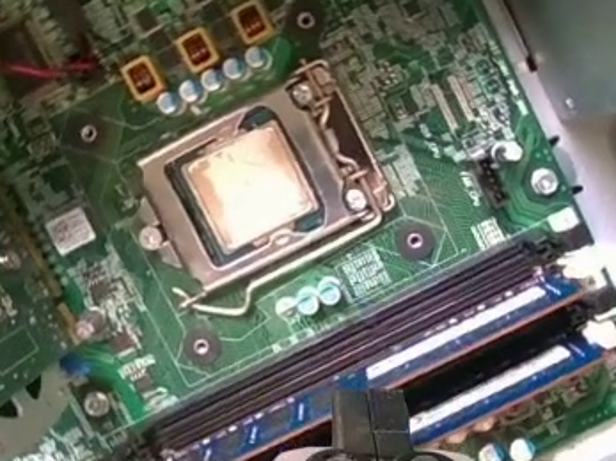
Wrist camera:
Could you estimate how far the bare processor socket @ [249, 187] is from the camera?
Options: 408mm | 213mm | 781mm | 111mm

213mm

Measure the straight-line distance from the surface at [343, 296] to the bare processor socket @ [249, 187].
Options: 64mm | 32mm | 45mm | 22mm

45mm

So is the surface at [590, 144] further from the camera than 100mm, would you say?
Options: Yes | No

Yes

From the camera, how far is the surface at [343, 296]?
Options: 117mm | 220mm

220mm

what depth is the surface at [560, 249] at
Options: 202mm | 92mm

202mm

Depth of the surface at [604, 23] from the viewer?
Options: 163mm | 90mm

163mm

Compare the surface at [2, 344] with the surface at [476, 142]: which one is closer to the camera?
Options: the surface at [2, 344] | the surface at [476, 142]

the surface at [2, 344]

